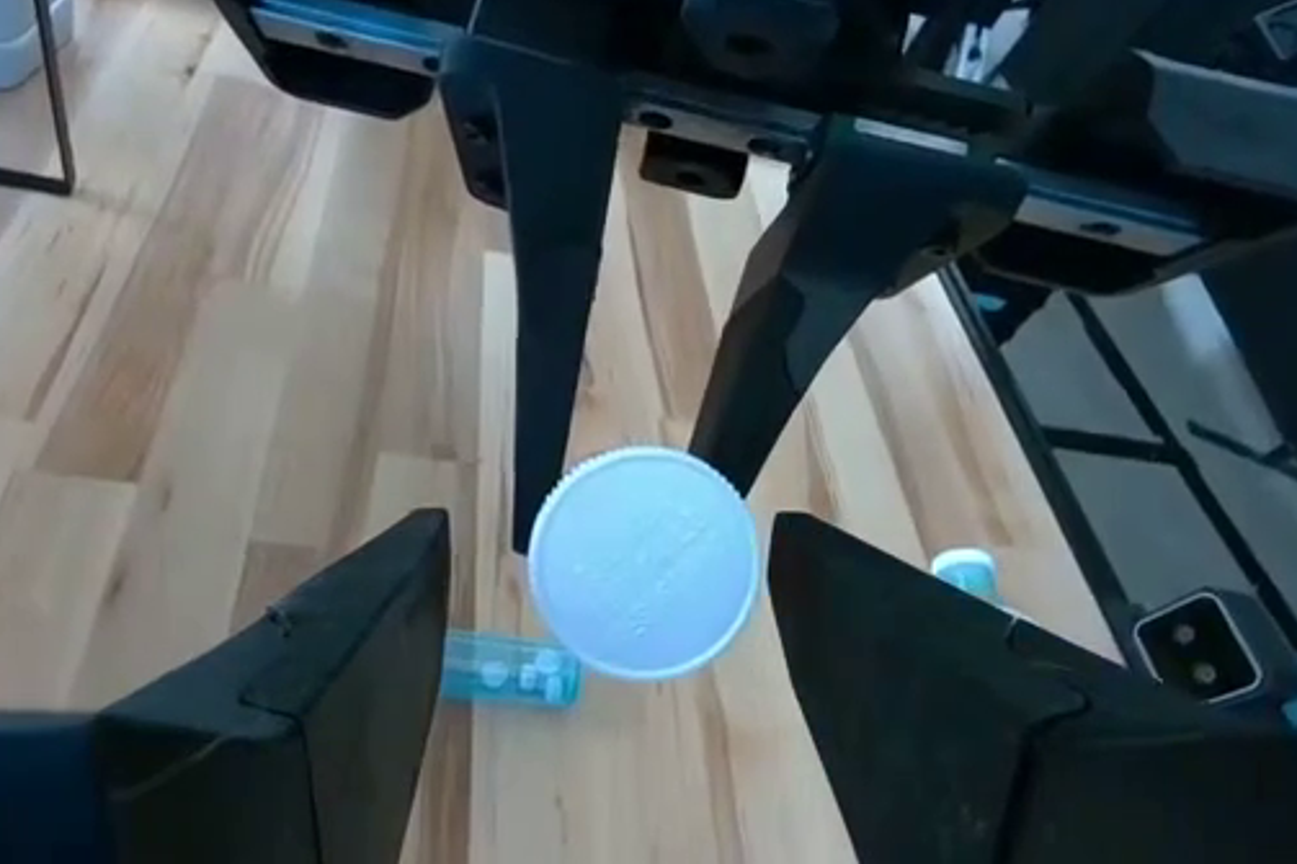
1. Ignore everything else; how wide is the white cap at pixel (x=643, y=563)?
2.6 centimetres
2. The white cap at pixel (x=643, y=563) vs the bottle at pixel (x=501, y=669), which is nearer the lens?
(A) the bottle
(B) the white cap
(B) the white cap
